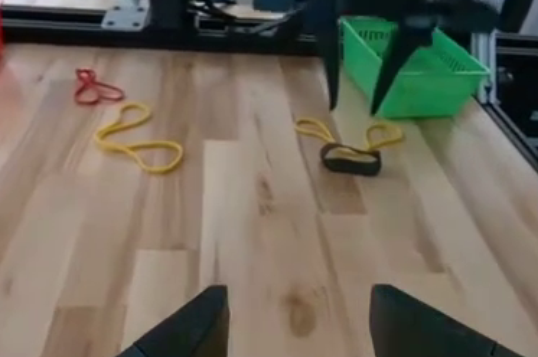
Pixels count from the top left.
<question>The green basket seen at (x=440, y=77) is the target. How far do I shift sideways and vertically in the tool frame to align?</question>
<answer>16.5 centimeters right / 3.8 centimeters up</answer>
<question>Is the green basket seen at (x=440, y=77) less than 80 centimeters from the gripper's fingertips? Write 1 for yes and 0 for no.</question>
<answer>1</answer>
